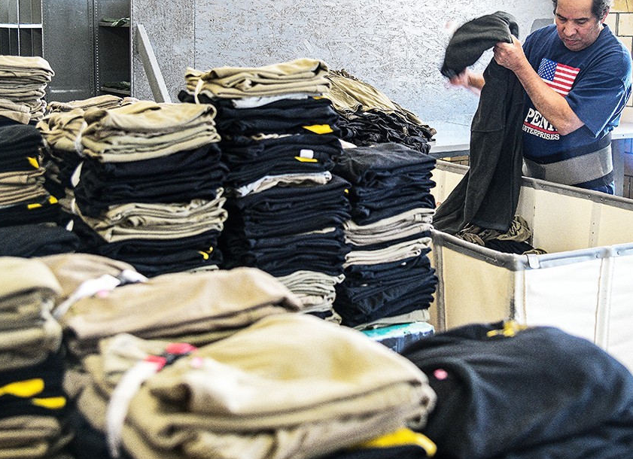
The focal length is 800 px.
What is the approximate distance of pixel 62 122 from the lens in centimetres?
254

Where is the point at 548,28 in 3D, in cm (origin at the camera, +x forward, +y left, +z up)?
(395, -114, 98)

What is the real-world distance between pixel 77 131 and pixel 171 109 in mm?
363

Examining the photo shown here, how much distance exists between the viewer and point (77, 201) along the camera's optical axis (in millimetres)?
2289

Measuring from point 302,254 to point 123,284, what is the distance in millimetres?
1098

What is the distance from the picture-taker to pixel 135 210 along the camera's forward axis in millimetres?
2142

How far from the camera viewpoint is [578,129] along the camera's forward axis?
3.65 meters

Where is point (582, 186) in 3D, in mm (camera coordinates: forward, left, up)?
(3801, -1250, 204)

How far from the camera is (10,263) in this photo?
3.95 feet

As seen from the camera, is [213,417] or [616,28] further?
[616,28]

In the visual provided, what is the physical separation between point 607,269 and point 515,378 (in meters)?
1.95

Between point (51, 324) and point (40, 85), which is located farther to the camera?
point (40, 85)

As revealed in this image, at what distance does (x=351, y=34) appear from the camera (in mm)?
5463

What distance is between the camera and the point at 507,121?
3769 mm

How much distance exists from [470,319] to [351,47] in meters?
2.95

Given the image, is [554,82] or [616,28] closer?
[554,82]

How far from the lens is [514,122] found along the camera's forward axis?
12.3 feet

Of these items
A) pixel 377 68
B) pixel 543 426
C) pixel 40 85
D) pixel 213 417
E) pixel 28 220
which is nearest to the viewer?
pixel 213 417

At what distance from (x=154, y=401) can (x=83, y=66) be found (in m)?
5.46

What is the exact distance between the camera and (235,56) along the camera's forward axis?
4987 mm

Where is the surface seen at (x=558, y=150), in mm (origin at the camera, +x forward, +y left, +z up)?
(3724, -1115, 363)

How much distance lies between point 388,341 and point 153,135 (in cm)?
103

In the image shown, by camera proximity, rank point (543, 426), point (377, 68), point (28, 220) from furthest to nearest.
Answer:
point (377, 68) > point (28, 220) > point (543, 426)
